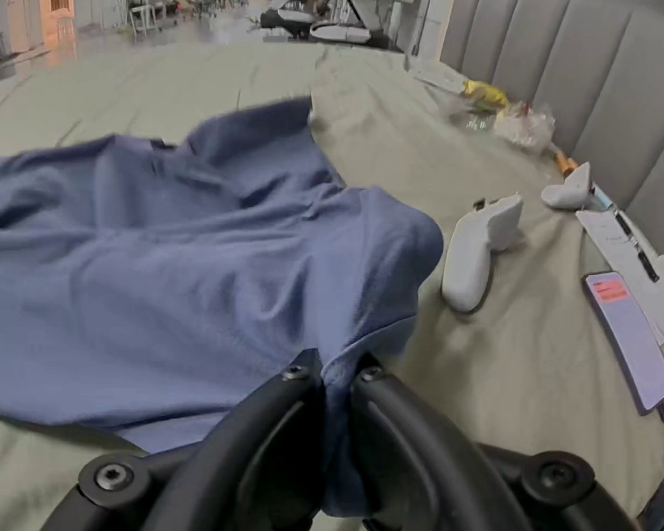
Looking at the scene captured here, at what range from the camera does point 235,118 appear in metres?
0.289

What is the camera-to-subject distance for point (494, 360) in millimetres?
190

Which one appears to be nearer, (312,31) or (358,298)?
(358,298)

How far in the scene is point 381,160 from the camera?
0.332 meters

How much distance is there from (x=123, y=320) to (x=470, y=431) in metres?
0.213

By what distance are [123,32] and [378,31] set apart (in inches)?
186.94

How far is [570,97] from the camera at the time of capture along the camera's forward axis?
1.335 ft

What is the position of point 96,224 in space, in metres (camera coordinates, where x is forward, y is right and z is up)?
(0.201, -0.195, 0.027)

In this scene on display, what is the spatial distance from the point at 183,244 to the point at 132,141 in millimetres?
166

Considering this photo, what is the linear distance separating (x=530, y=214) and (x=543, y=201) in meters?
0.054

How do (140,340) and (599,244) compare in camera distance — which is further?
(599,244)

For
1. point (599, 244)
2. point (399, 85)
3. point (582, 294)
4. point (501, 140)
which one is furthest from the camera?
point (399, 85)

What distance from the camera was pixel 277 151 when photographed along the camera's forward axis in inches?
11.95

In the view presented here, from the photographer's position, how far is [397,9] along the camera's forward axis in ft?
9.674

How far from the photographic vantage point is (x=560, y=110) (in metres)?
0.441

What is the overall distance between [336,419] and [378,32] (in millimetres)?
2968

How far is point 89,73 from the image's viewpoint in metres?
0.475

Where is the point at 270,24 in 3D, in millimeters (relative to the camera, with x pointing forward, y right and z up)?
(2797, -762, 2845)

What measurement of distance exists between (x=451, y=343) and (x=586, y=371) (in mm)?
131

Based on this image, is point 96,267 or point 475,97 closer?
point 96,267

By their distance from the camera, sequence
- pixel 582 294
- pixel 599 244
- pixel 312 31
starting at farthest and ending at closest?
1. pixel 312 31
2. pixel 599 244
3. pixel 582 294

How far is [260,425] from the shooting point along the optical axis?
7.3 centimetres

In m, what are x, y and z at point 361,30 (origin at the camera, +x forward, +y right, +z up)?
(2.106, 0.256, 2.035)
